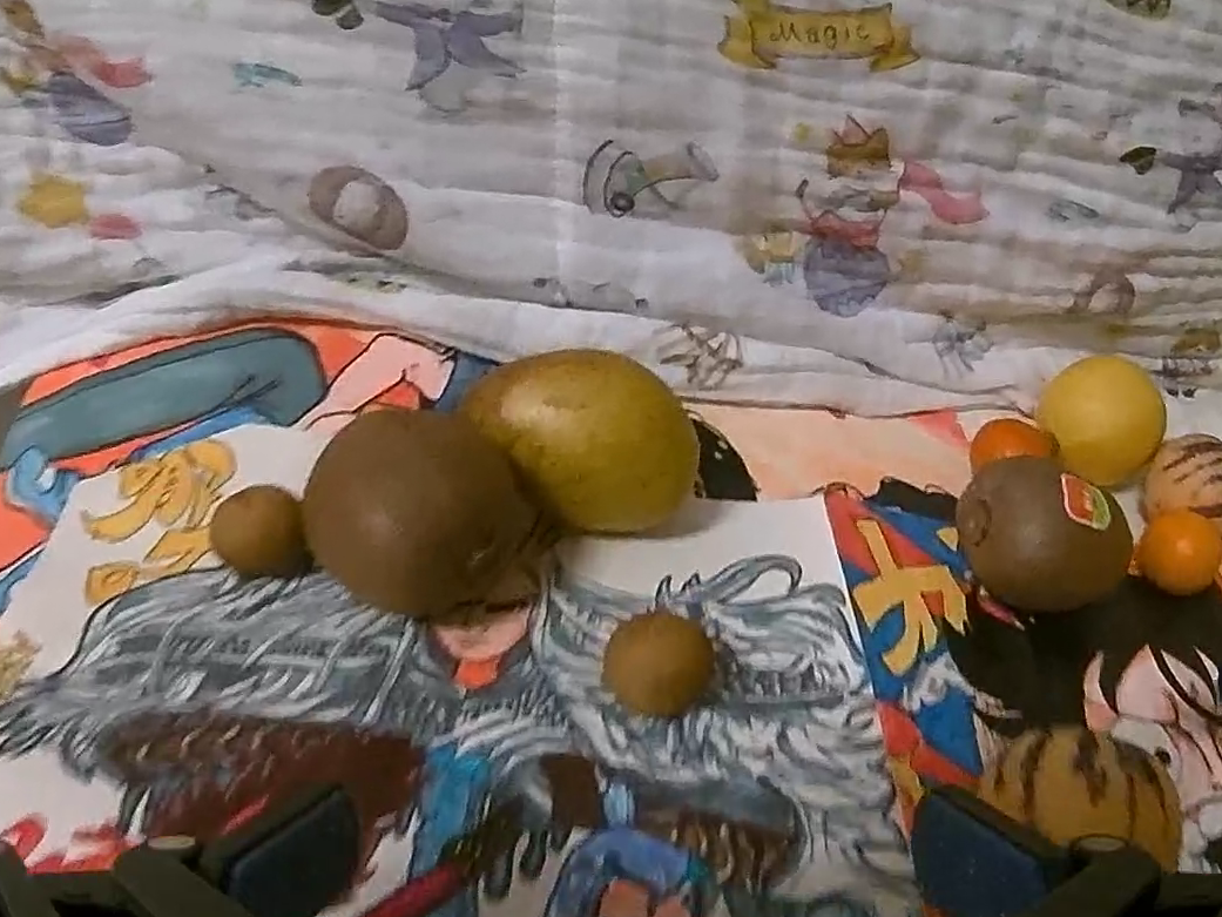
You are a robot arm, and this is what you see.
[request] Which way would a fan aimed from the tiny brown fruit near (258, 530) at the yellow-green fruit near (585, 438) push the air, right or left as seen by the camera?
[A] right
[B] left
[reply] A
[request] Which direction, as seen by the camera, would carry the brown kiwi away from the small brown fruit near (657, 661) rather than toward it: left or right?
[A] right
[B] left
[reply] B
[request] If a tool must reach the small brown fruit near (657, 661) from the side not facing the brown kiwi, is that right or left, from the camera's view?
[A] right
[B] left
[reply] A
